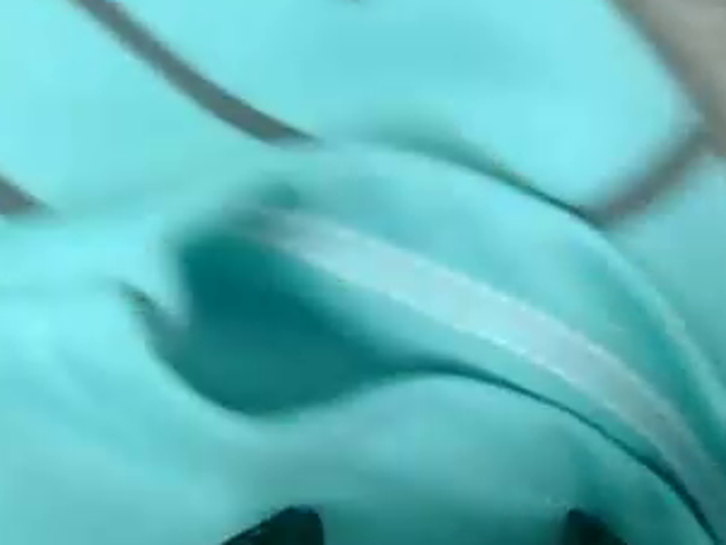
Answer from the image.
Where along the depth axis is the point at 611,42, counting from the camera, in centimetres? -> 11.9 centimetres
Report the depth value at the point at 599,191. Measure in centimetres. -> 12.0 centimetres
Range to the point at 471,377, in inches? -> 4.8 inches
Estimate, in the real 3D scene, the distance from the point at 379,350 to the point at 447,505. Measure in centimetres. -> 2.0 centimetres
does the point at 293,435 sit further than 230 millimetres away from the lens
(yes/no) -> no
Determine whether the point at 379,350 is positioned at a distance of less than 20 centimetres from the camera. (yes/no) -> yes
